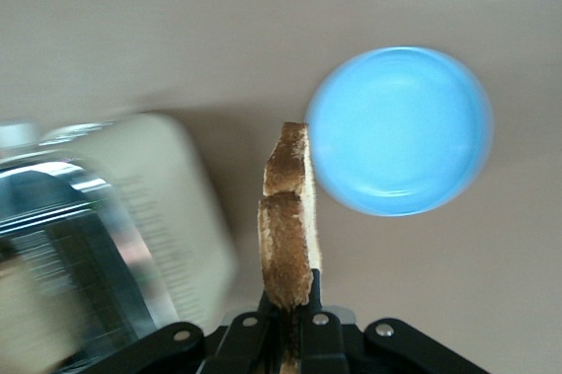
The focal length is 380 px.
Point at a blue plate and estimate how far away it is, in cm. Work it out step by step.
Location: (400, 117)
Edge pixels: (389, 48), (413, 213)
Span in pixels = √((413 − 389)² + (213 − 48)²) = 167 px
Actual span ≈ 19.9 cm
Depth = focal length × actual span / span in pixels = 380 × 19.9 / 167 = 45.3 cm
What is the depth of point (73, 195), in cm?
29.1
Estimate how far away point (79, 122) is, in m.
0.46
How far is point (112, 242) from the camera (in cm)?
30.5
